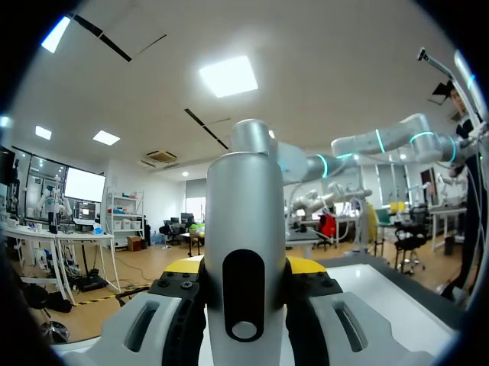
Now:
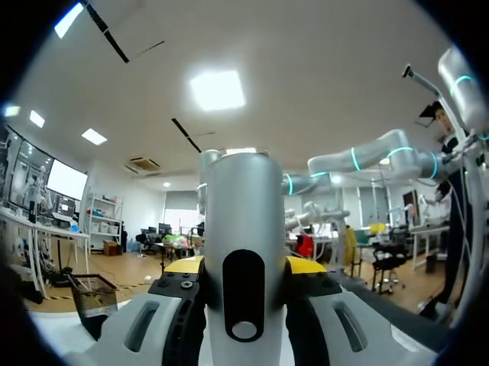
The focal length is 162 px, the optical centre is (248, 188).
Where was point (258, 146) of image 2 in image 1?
[275, 127]
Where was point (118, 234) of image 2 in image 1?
[141, 228]
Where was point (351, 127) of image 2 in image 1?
[366, 104]
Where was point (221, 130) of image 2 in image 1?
[236, 115]
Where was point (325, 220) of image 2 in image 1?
[348, 200]
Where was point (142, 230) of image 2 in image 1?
[165, 222]
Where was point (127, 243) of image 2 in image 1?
[151, 236]
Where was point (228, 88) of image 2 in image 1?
[239, 73]
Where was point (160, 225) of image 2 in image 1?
[183, 215]
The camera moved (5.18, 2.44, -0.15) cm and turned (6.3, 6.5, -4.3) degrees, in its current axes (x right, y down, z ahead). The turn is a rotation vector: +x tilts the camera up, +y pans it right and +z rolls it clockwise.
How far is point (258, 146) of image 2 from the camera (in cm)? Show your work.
Match in image 1: (275, 127)
Lens distortion: small
Without the rotation = (275, 127) rotated by (-6.3, -6.5, 4.3) degrees = (259, 149)
Shift in y = 149 - 146 = 3 px, too small to triangulate
Estimated depth ~ 314.0 cm
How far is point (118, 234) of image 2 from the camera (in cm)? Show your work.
Match in image 1: (141, 228)
Lens distortion: too large to triangulate
Estimated depth ~ 340.4 cm
